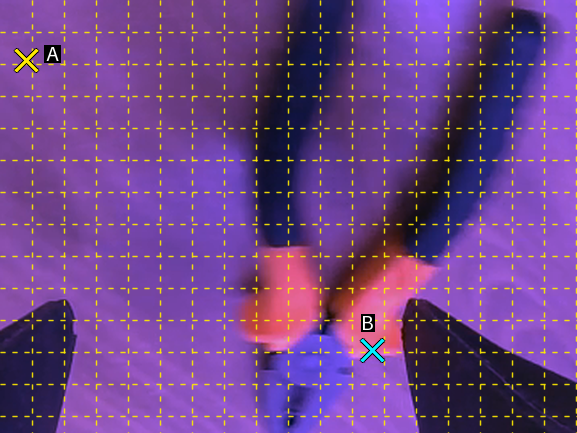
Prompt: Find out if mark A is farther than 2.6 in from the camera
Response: Yes.

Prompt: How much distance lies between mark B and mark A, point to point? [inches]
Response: 4.4 in.

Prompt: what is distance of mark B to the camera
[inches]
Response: 6.8 in.

